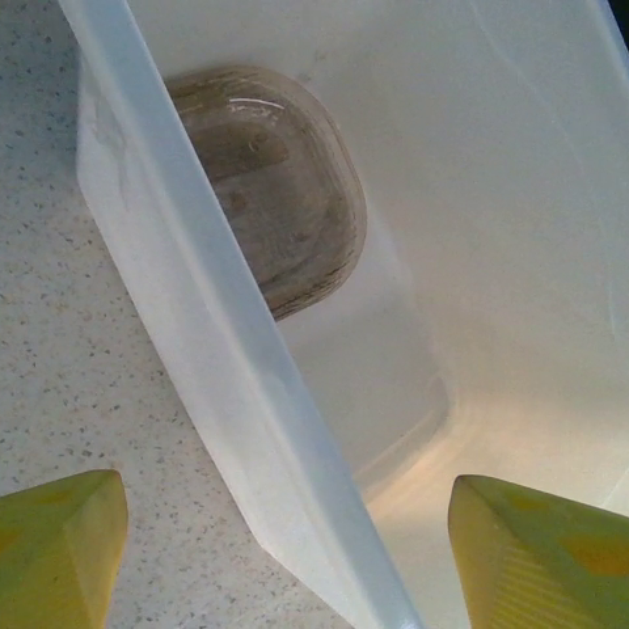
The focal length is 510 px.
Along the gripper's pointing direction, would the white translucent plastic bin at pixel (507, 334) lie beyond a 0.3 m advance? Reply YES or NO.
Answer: NO
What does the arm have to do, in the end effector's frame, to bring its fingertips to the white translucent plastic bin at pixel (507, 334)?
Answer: Right 0.142 m / down 0.088 m / forward 0.220 m
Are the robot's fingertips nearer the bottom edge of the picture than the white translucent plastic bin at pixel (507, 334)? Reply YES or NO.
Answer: YES
